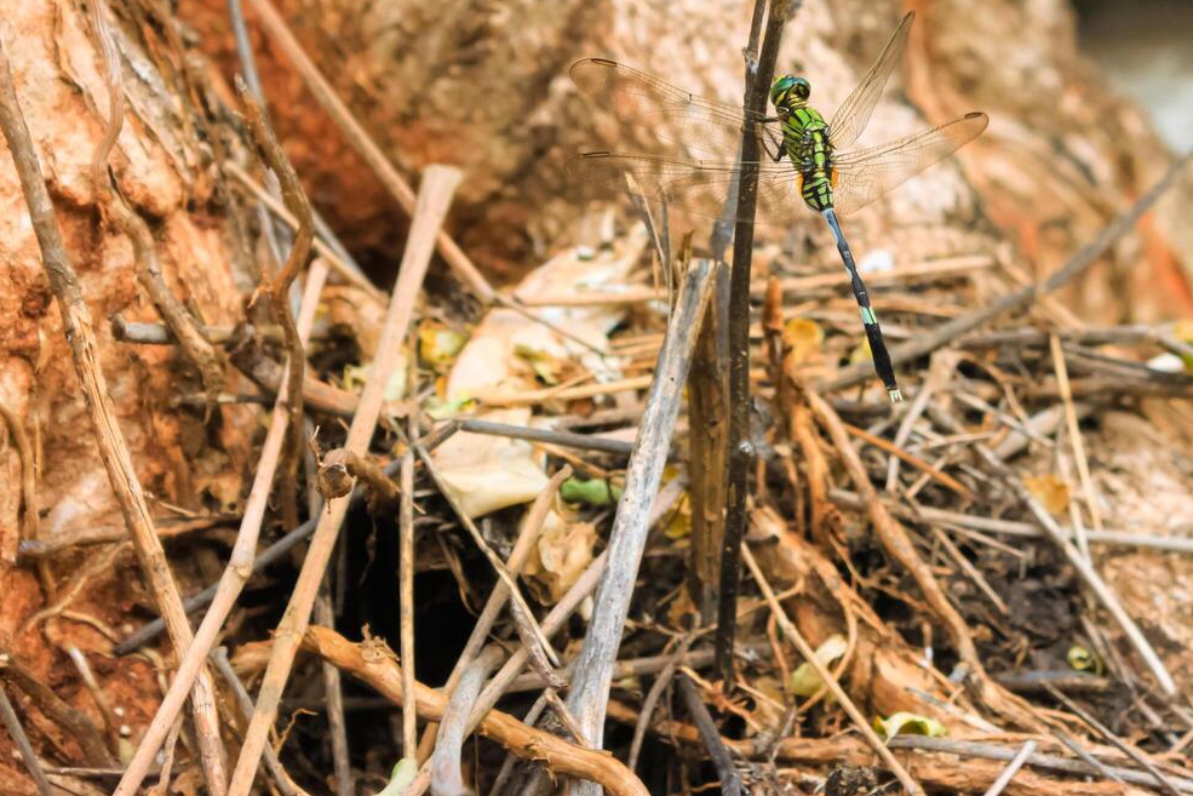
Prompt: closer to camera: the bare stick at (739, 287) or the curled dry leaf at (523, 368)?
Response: The bare stick sits closer.

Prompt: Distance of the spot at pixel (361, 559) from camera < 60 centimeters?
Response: Yes.

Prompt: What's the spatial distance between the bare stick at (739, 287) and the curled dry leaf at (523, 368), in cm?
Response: Just about 6.9 centimeters.

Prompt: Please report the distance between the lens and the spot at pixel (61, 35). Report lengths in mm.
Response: Its depth is about 273 millimeters.

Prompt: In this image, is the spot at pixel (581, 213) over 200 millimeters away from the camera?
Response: Yes.

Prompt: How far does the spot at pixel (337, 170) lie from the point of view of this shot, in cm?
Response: I'd say 35.7 centimeters.

